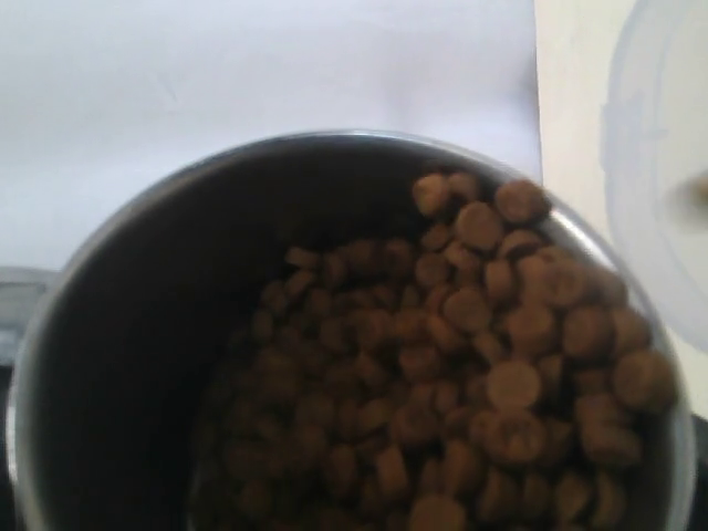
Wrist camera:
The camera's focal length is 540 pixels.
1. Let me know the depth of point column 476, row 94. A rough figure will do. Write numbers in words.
Forty-two centimetres.
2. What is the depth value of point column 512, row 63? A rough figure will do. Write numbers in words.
Forty-three centimetres.
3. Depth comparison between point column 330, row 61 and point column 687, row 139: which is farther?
Point column 330, row 61.
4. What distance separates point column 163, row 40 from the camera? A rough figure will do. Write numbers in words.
Thirty-three centimetres.
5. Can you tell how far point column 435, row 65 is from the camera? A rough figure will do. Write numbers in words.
Forty centimetres.
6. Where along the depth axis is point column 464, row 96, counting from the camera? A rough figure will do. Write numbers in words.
Forty-two centimetres.
